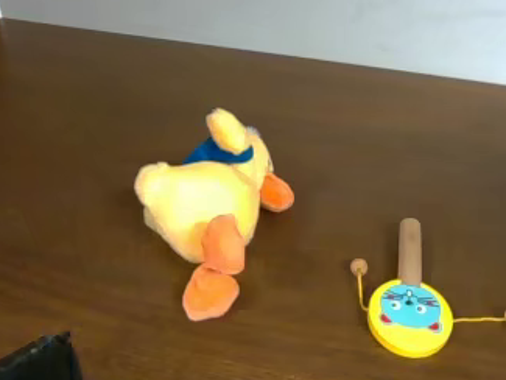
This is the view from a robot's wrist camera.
1. how far to the toy at (203, 195) from the fingertips
I need it in centimeters. Number only.
22
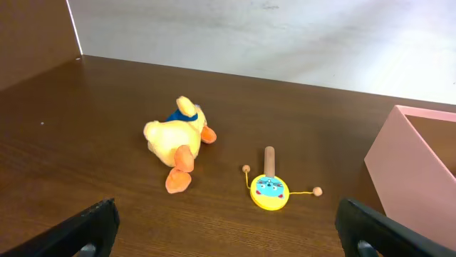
2. how far to the toy at (174, 135) from the fingertips
I need it in centimeters. Number only.
22
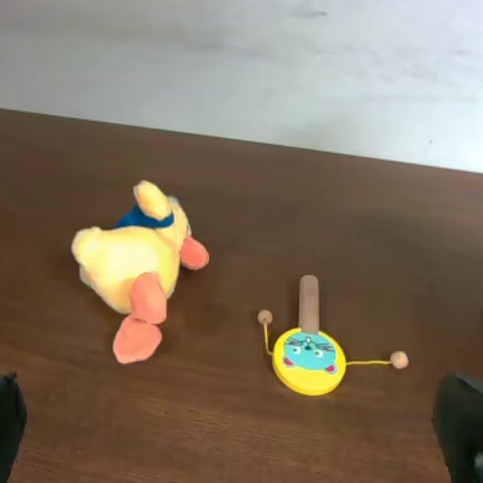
3. how far to the toy at (130, 255) from the fingertips
I need it in centimeters. Number only.
22
